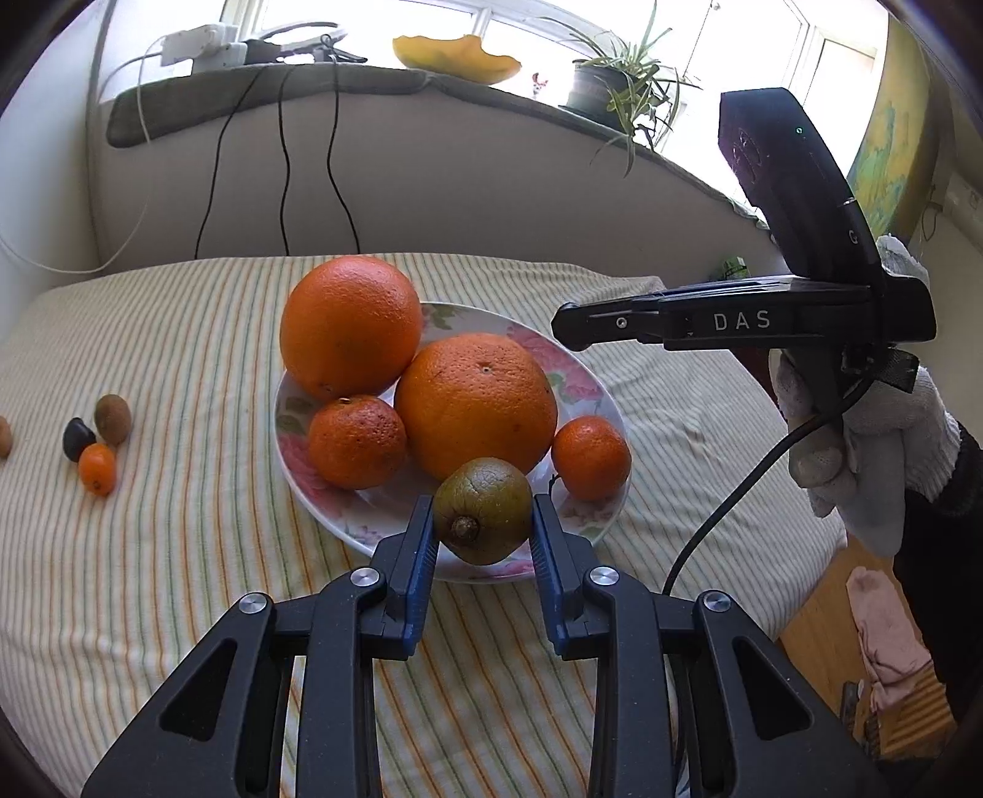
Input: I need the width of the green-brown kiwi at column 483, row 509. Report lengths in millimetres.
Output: 30 mm
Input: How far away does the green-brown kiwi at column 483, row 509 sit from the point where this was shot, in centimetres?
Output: 10.5 cm
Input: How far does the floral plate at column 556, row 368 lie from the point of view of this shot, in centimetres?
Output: 23.1 cm
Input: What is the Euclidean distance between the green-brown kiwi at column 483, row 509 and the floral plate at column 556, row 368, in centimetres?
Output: 14.4 cm
